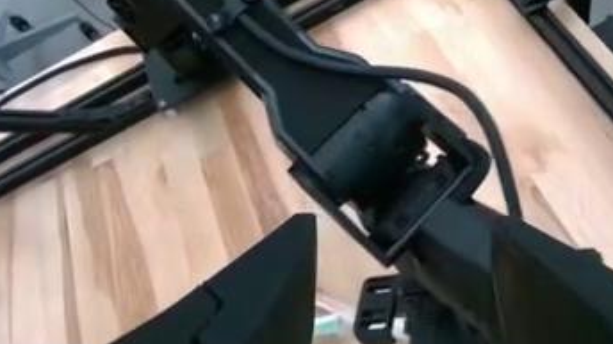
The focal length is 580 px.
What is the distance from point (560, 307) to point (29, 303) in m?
0.707

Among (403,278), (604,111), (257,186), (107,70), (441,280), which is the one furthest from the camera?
(107,70)

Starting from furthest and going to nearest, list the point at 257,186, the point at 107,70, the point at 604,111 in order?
the point at 107,70
the point at 257,186
the point at 604,111

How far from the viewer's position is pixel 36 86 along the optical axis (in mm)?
846

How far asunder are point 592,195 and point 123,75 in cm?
57.9

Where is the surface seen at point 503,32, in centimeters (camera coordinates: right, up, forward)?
(21.8, 15.3, 61.8)

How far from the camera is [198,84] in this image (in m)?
0.721

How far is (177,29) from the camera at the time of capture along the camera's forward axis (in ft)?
2.143

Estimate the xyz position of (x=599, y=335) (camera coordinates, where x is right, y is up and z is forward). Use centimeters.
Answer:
(3.4, -1.9, 6.5)

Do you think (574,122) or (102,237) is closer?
(574,122)

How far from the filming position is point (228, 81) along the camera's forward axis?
2.393ft

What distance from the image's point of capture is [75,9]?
2236 mm

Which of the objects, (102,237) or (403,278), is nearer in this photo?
(403,278)

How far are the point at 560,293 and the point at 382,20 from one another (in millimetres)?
646

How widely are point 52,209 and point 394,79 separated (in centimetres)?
56.2

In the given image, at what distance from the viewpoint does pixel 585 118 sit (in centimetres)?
54.1

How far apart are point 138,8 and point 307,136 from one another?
375mm

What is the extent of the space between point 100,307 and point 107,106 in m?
0.248

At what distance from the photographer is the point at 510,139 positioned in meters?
0.560

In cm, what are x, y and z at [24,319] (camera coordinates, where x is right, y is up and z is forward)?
(-31.0, -16.2, 67.1)

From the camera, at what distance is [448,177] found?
0.308 meters

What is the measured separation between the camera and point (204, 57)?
2.350ft
